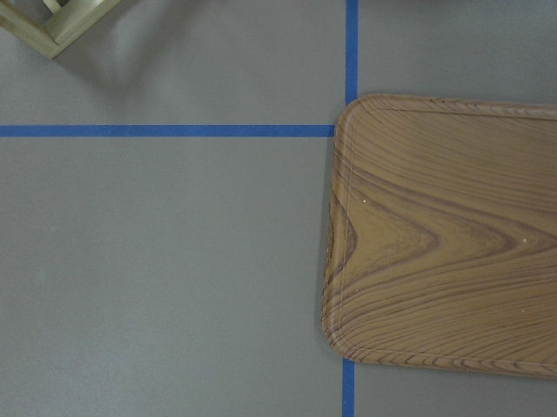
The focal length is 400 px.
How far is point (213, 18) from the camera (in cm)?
33.7
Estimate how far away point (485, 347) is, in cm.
31.8
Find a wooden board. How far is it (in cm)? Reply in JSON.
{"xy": [441, 273], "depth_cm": 32.1}
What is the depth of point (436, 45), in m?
0.329
